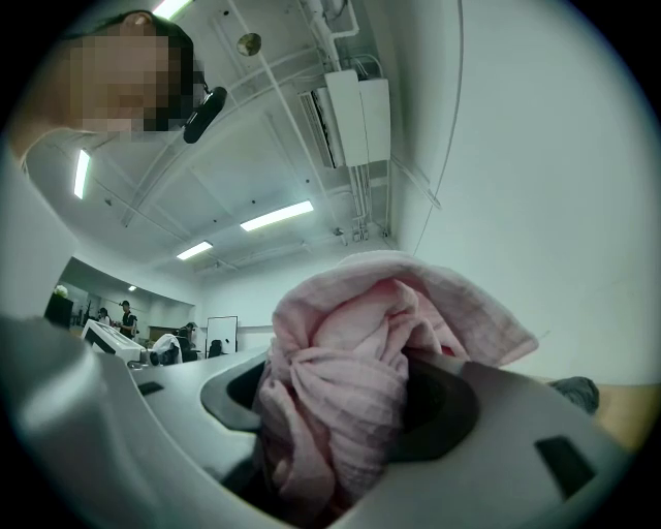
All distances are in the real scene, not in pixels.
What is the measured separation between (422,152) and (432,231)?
79.9 centimetres

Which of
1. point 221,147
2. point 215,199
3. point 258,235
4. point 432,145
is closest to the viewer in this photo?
point 432,145

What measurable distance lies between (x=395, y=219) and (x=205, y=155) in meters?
3.302

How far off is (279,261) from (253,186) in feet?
6.041

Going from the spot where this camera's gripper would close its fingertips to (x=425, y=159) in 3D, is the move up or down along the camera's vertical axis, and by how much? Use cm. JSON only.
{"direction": "up", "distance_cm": 109.0}

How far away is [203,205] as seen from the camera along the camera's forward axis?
2.372 meters

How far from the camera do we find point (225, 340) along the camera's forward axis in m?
3.108

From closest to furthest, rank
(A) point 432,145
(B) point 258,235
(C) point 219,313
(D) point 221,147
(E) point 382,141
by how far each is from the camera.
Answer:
(A) point 432,145
(E) point 382,141
(D) point 221,147
(B) point 258,235
(C) point 219,313

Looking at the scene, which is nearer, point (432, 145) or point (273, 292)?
point (432, 145)

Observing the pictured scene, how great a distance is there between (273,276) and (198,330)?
115.39 inches

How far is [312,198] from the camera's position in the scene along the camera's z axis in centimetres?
253.4

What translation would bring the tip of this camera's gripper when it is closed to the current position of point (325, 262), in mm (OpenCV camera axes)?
(-167, -169, 3246)

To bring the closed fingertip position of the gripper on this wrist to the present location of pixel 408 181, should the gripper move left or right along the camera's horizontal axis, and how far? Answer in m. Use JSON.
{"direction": "right", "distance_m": 0.929}

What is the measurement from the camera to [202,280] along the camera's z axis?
4.175 metres

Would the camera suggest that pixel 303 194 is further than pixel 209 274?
No

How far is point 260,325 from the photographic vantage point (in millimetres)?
3204

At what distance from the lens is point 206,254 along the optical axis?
3.425 m

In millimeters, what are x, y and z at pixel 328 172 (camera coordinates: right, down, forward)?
(-78, -1503, 2210)

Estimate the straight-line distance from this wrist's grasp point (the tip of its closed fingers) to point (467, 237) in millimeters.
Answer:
1283

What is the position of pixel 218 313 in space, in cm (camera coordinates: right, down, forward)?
(-312.6, 122.5, 358.6)

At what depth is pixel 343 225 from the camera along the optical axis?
10.050 ft

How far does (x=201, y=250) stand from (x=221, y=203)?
41.75 inches

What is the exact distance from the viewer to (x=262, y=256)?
11.916ft

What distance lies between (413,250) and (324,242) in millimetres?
1922

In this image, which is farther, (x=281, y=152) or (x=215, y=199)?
(x=215, y=199)

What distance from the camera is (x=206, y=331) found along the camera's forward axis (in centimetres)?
344.8

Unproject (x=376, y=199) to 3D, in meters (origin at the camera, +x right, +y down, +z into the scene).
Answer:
(0.739, -1.190, 2.538)
